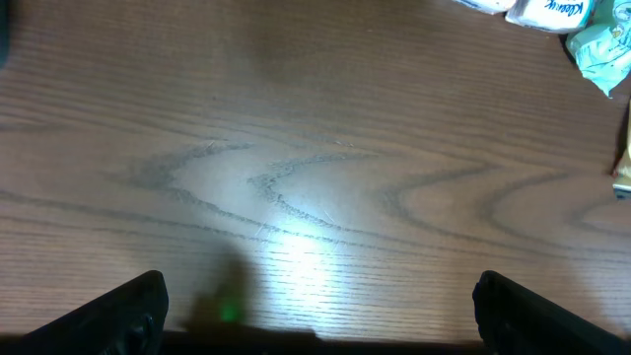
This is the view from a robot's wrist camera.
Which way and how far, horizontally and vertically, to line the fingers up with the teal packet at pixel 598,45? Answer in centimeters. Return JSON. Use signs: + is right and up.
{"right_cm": 21.9, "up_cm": 5.6}
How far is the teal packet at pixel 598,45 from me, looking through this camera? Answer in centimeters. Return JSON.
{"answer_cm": 24.6}
